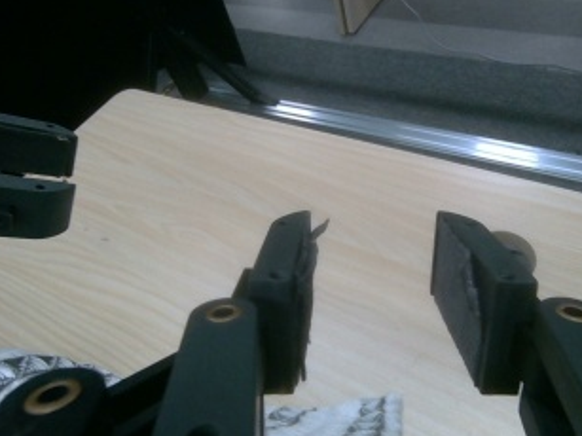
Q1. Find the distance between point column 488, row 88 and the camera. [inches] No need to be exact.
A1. 50 in.

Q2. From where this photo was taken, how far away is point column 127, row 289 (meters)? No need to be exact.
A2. 0.39 m.

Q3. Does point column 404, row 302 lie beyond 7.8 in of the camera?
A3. Yes.

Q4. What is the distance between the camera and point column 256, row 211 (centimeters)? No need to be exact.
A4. 41 cm.

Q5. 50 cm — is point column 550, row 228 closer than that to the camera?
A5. Yes.

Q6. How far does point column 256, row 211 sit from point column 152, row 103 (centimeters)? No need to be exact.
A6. 26 cm.

